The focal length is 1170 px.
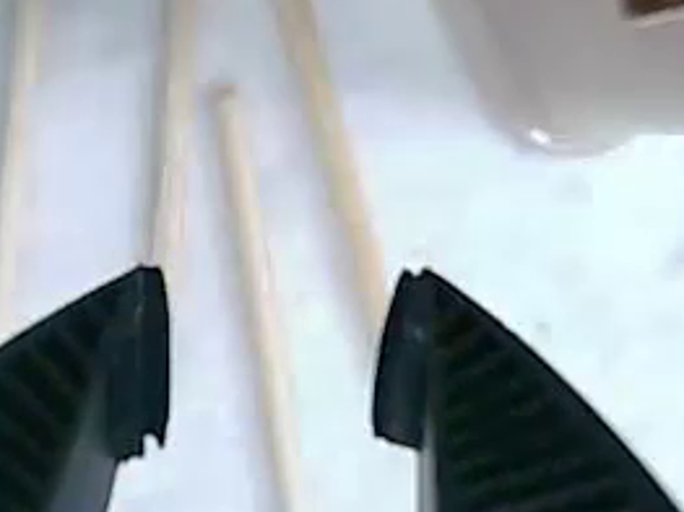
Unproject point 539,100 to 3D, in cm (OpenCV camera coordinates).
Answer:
(3.7, -2.9, 22.0)

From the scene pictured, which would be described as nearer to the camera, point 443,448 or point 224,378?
point 443,448

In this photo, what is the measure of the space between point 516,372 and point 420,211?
4.18 inches

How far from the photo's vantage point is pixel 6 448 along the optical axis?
10.4 cm

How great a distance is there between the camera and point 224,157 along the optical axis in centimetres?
21.3

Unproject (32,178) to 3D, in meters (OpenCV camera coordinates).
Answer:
(-0.055, -0.014, 0.205)

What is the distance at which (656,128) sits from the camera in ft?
0.634

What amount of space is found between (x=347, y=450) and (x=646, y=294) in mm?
66

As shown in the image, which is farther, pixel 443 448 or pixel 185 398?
pixel 185 398

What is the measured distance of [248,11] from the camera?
21.4 cm

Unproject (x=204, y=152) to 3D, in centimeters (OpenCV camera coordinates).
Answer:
(-2.5, -1.9, 21.2)

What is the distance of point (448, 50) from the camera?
0.223 metres

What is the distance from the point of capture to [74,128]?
20.7 cm

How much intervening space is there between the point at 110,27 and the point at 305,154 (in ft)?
0.140

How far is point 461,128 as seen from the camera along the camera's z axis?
224 millimetres

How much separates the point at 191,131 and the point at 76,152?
21 mm

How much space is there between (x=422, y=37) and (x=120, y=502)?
10.2 centimetres

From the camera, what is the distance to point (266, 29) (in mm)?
215

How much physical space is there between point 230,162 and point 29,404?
108mm

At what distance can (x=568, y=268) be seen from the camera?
0.229 metres
